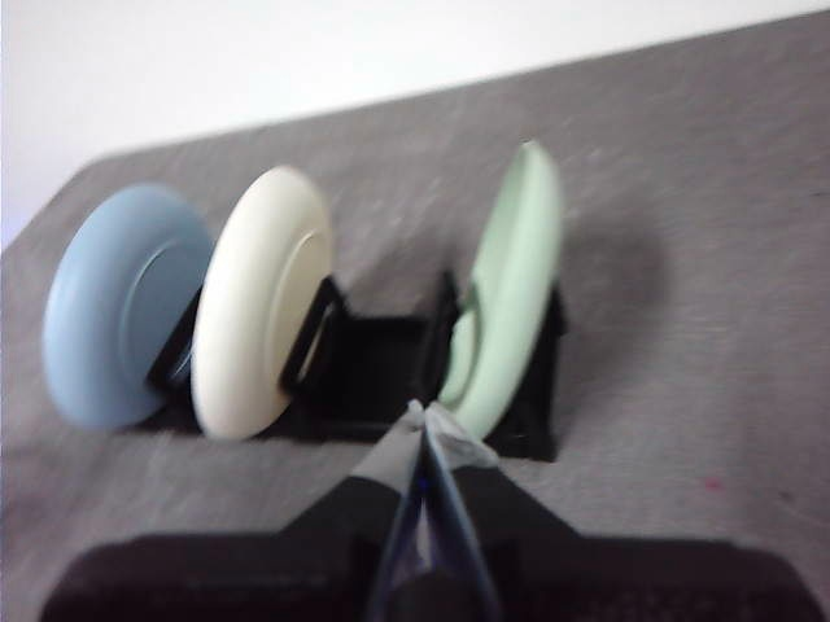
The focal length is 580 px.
The blue plate at (x=134, y=264), length end to end?

Looks like 18.6 centimetres.

